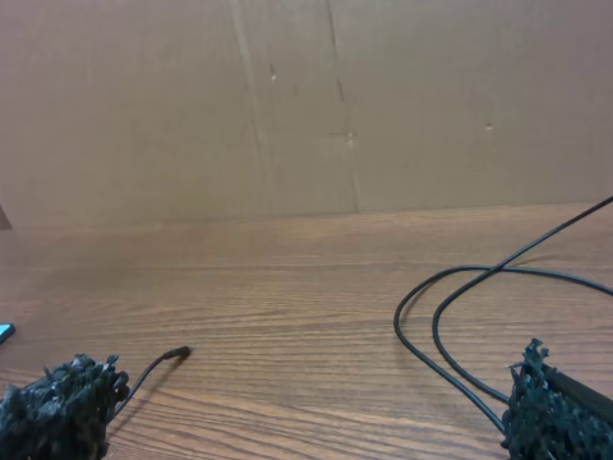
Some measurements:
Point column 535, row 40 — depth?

Approx. 0.486 m.

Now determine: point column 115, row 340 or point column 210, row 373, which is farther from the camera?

Point column 115, row 340.

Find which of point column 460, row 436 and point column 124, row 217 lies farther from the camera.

Point column 124, row 217.

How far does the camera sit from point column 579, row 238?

Approx. 0.467 m.

